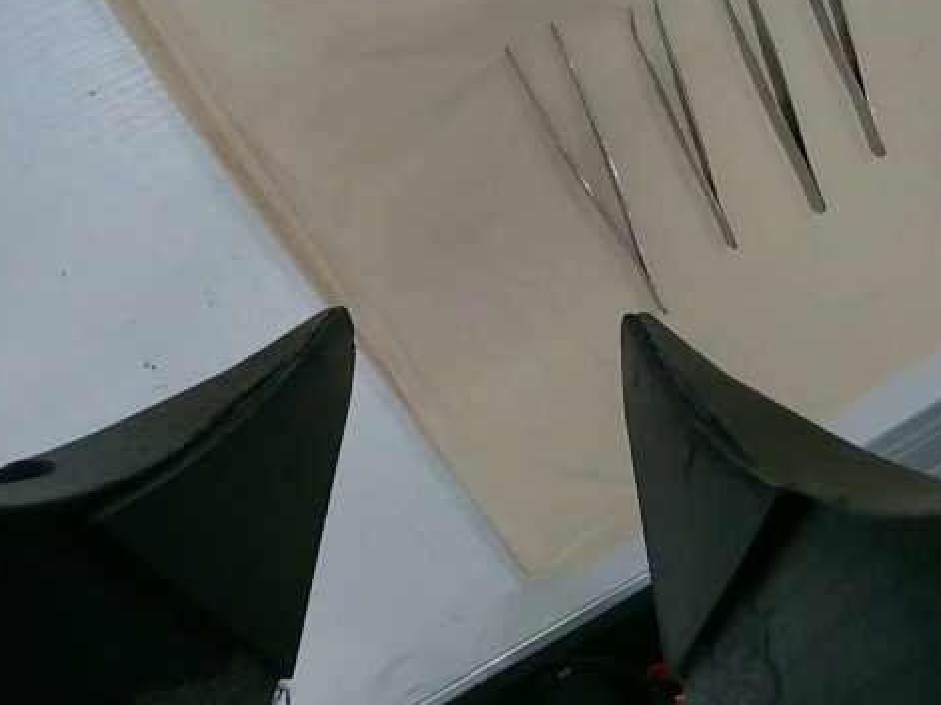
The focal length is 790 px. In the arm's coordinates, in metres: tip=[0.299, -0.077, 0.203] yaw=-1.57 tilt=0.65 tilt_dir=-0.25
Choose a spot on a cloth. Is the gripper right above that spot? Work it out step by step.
Cloth: at (326, 28)
Where the gripper would land: (428, 163)
Gap right in the image ≈ -0.038 m
Gap up in the image ≈ 0.055 m
Image right, in the arm's axes = (cos(yaw), sin(yaw)) = (cos(-1.57), sin(-1.57)) = (0.001, -1.000)
Image up, in the arm's axes = (-sin(yaw), cos(yaw)) = (1.000, 0.001)
Move = gap right × image right + gap up × image up = -0.038 × (0.001, -1.000) + 0.055 × (1.000, 0.001) = (0.055, 0.038) m
Goal = tip + move = (0.299, -0.077) + (0.055, 0.038) = (0.354, -0.039) m
Length of the move = √(0.055² + 0.038²) = 0.067 m
Lined up (within 0.02 m)? 0.067 ≥ 0.02, so no
